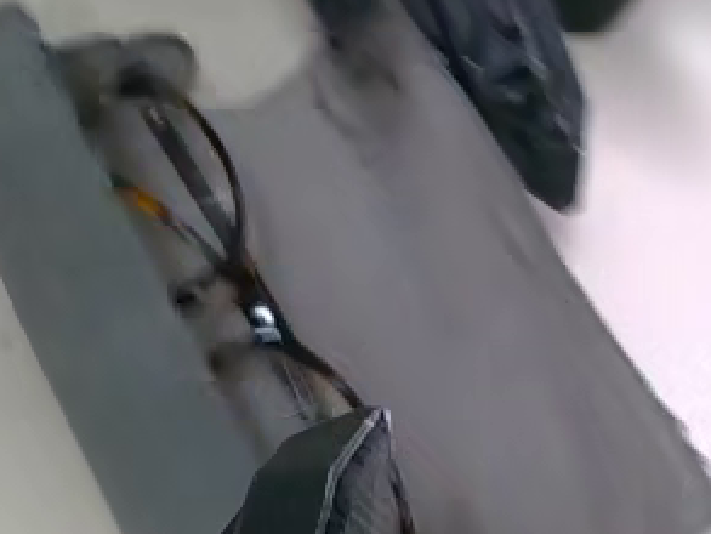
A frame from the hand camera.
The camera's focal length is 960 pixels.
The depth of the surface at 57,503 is 0.17 metres.
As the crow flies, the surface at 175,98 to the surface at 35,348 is 0.07 metres.
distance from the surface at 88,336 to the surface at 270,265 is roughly 0.06 metres
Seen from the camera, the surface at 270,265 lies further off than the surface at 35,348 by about 0.04 metres.
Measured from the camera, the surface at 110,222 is 0.18 metres away.
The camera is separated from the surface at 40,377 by 0.19 metres.
